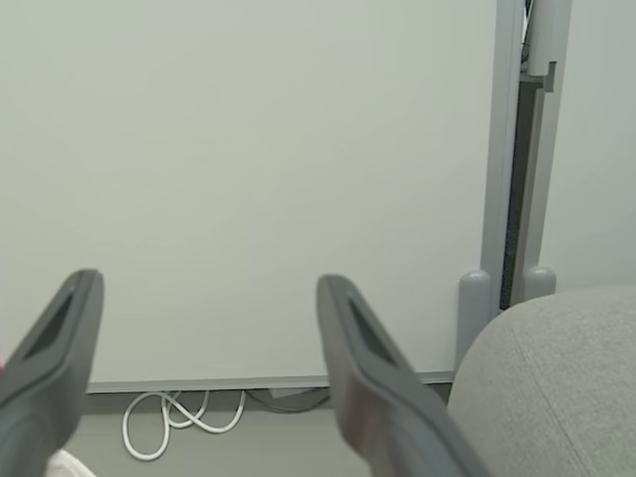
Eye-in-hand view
Q1. Is the gap between the camera and the spot at pixel (586, 109) smaller than 1 m? (Y/N)
A1. Y.

Q2. Is the gap between the camera and the spot at pixel (329, 57) smaller than 0.4 m? (Y/N)
A2. N.

Q3. Is the gap between the camera and the spot at pixel (293, 403) smaller than 0.4 m? (Y/N)
A3. N.

Q4. Is the gap between the camera and the spot at pixel (603, 81) smaller than 1 m? (Y/N)
A4. Y.

